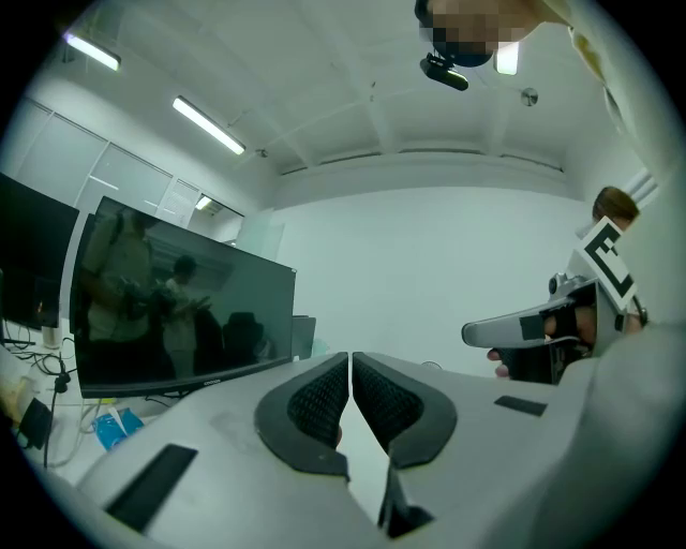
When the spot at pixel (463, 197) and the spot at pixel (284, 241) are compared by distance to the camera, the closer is the spot at pixel (463, 197).
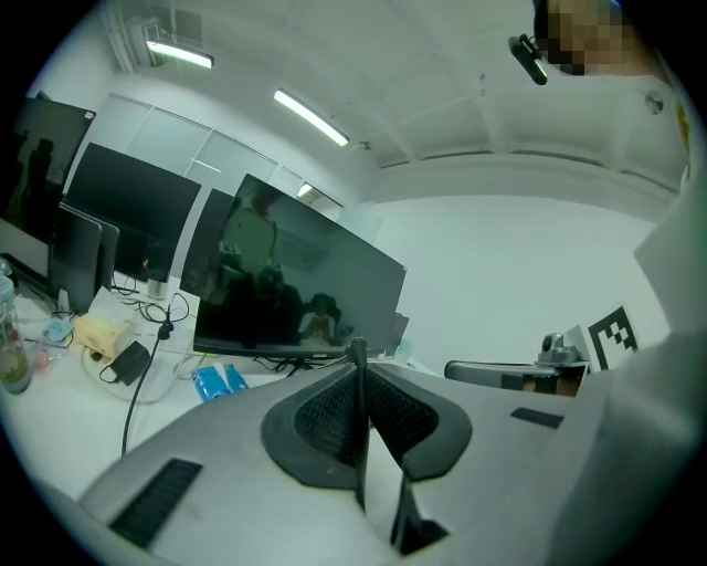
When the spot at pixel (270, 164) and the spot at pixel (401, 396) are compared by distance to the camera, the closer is the spot at pixel (401, 396).
